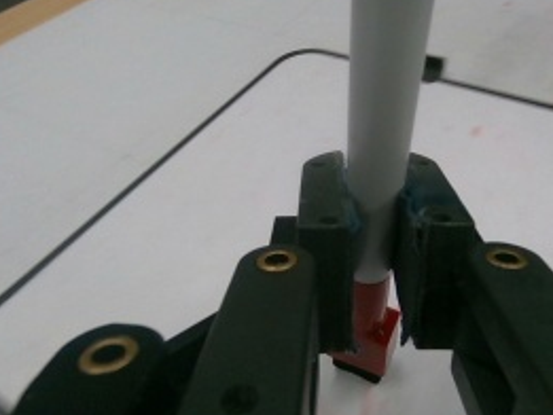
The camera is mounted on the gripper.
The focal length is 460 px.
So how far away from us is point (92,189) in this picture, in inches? Point (92,189) sits about 8.0 in away.
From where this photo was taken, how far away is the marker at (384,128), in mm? About 85 mm.
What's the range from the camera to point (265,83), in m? About 0.233 m from the camera.
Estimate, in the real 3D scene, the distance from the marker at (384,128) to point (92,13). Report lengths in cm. Best guess: 30.2 cm.
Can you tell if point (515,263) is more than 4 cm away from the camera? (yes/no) yes
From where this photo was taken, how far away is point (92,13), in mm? Close to 327 mm.
